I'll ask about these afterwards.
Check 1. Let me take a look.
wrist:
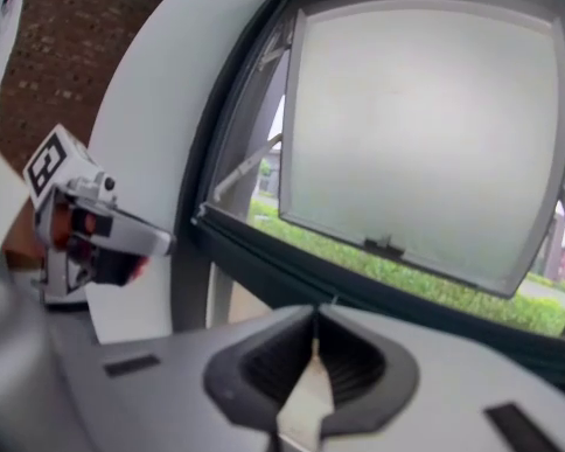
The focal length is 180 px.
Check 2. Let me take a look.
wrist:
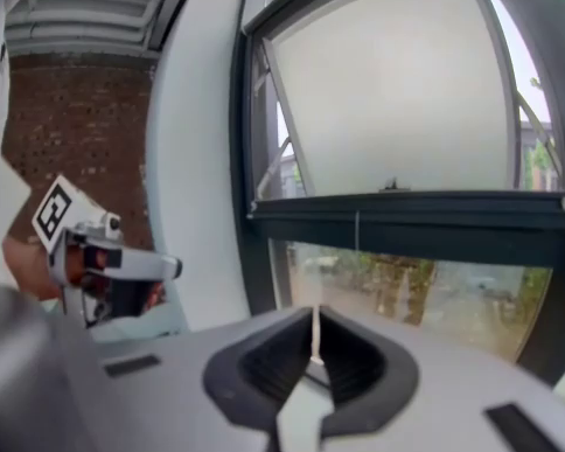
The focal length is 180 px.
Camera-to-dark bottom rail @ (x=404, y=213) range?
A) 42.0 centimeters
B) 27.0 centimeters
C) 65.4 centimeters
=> B) 27.0 centimeters
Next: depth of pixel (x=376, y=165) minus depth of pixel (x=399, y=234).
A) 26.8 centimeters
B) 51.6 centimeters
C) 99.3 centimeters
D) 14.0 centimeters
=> A) 26.8 centimeters
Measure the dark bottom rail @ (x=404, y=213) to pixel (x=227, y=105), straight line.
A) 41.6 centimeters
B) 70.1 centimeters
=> B) 70.1 centimeters
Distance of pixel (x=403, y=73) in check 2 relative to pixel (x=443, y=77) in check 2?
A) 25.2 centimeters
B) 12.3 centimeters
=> B) 12.3 centimeters
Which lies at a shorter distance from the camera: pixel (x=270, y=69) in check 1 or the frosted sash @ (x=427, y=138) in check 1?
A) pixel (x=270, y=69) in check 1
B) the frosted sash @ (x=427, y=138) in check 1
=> B) the frosted sash @ (x=427, y=138) in check 1
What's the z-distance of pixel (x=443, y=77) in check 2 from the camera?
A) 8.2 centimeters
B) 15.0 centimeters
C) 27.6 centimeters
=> C) 27.6 centimeters
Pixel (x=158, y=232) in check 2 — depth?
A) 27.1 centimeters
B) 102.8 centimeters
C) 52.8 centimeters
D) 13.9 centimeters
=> C) 52.8 centimeters
